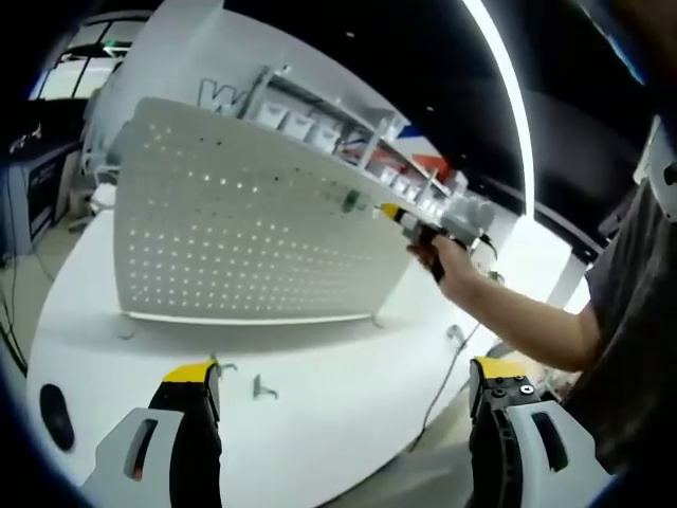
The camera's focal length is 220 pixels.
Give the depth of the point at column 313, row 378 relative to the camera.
40cm.
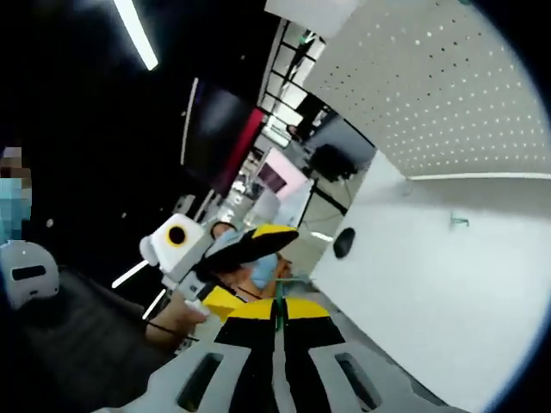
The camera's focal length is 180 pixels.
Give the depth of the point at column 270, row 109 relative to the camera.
506cm.
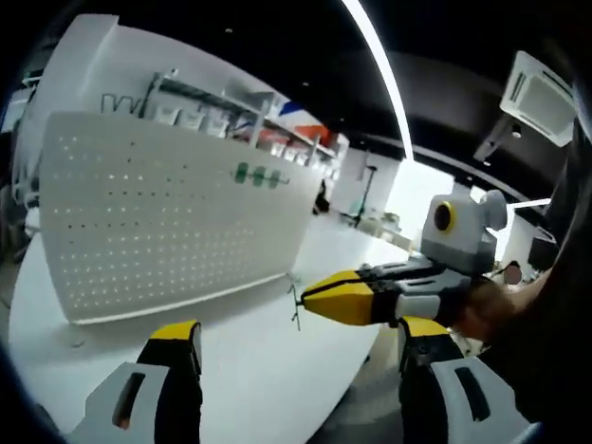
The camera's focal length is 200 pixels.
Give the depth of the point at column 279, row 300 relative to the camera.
54cm.
